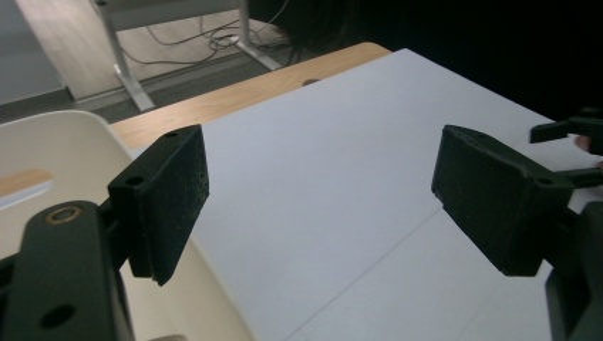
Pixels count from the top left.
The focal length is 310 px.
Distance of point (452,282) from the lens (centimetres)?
30.7 cm

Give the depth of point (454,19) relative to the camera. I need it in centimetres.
126.0 cm

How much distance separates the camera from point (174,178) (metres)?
0.084 m

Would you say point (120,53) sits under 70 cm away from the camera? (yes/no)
No

